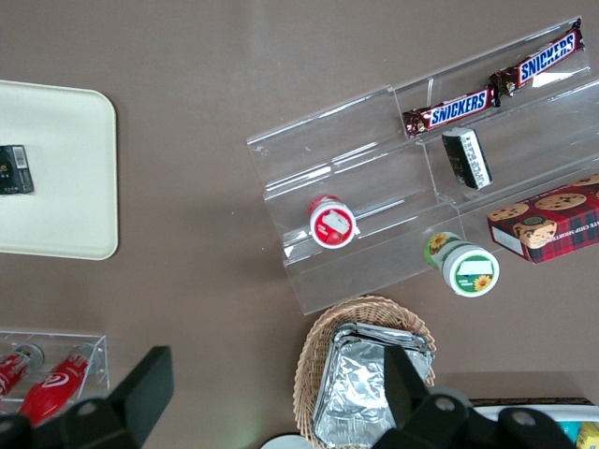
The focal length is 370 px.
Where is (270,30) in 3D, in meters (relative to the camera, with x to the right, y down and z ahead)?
(-0.048, -0.271, 0.527)

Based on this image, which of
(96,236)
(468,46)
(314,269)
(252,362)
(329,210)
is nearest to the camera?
(329,210)

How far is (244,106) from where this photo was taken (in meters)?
0.552

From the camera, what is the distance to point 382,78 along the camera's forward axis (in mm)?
545

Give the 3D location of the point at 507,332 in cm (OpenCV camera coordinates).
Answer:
(35.3, 19.4, 65.3)

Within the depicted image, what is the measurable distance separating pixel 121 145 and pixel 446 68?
497 millimetres

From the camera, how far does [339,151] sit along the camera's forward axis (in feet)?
1.856

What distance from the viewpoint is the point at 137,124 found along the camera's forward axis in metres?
0.556

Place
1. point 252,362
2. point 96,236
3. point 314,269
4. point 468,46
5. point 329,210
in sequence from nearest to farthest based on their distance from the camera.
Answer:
1. point 329,210
2. point 314,269
3. point 468,46
4. point 96,236
5. point 252,362

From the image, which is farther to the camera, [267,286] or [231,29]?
[267,286]

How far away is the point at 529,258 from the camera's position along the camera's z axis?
1.277ft

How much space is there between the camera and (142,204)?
58.5 centimetres

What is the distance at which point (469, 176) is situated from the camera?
449mm

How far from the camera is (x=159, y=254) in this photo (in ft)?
1.991

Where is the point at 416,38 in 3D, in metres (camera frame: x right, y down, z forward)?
(0.160, -0.263, 0.536)

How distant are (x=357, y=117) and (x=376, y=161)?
73 mm

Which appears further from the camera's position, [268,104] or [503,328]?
[503,328]

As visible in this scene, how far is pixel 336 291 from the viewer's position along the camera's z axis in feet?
1.626

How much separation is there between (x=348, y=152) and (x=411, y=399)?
488mm

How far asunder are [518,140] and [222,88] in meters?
0.454

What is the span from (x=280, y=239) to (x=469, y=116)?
334 mm

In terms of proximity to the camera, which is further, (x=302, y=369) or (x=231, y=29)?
(x=302, y=369)

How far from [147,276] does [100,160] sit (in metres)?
0.197
